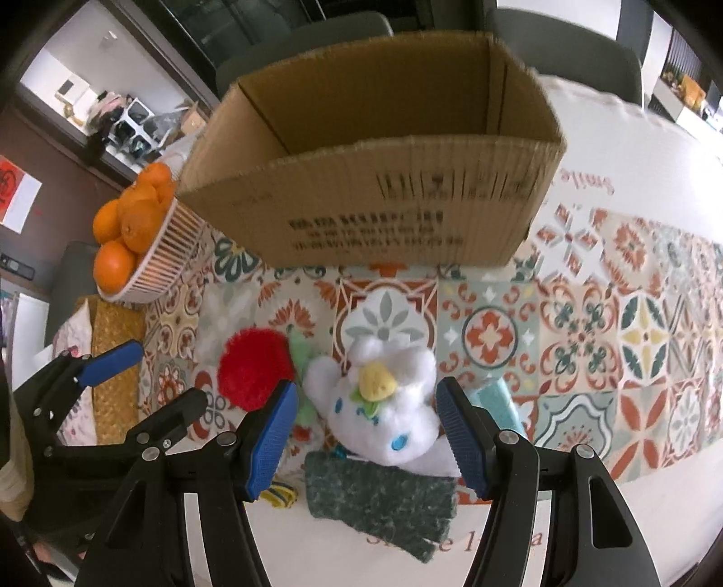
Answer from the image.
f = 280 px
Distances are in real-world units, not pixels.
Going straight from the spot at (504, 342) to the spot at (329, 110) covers 11 inches.
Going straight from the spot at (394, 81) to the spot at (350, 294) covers 8 inches.
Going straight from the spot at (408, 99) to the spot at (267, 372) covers 11 inches.
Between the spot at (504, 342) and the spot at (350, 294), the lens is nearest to the spot at (504, 342).
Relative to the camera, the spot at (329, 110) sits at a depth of 9 inches.
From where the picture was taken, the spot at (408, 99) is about 8 inches away.
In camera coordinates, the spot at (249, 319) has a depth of 11 inches.
